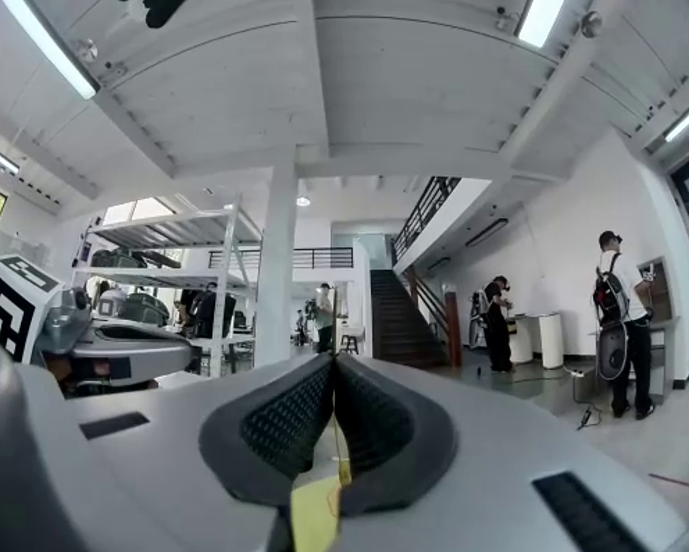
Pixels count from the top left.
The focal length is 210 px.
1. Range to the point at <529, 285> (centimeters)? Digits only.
280.2
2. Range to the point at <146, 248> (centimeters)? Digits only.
180.7
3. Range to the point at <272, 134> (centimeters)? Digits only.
170.4
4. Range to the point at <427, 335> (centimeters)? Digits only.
405.0
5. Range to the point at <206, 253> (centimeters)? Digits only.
620.0
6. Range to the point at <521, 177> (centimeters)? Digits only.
215.4
